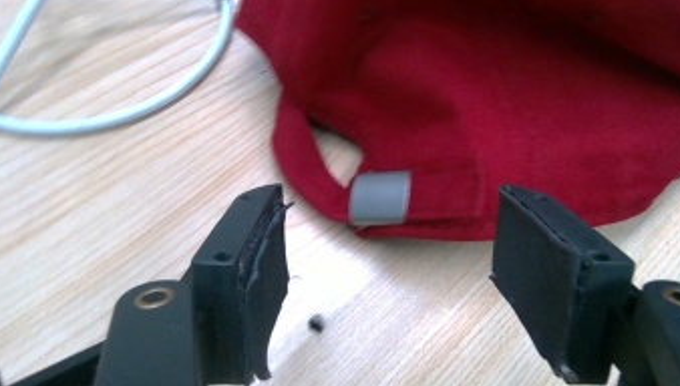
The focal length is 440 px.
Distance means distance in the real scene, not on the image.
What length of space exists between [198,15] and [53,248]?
13.1 cm

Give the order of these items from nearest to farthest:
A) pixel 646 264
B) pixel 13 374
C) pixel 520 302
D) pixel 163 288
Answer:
pixel 163 288 → pixel 520 302 → pixel 13 374 → pixel 646 264

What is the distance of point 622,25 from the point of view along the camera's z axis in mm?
166

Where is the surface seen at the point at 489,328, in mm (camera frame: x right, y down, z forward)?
(51, 47, 149)

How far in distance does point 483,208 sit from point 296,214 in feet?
0.230

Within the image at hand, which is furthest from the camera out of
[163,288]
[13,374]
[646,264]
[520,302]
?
[646,264]

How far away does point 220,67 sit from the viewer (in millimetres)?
204

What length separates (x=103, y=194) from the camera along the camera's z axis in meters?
0.170

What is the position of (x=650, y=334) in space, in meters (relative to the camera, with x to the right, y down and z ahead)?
(0.044, 0.020, 0.061)

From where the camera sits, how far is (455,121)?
0.559 ft

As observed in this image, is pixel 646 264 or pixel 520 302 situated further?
pixel 646 264

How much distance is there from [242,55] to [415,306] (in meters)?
0.140

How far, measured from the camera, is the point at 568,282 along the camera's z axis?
0.073m

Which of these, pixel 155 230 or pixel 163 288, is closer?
pixel 163 288

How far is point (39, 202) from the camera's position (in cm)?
16.8

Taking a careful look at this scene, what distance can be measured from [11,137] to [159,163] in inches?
2.52

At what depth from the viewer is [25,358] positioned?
0.140m

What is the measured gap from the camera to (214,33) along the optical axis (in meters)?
0.215

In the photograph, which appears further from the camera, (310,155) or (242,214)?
(310,155)

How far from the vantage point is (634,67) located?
0.177 m

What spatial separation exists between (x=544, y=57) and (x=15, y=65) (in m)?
0.236

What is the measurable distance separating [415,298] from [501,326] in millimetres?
31

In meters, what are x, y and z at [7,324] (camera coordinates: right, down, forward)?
(-0.111, 0.044, 0.145)
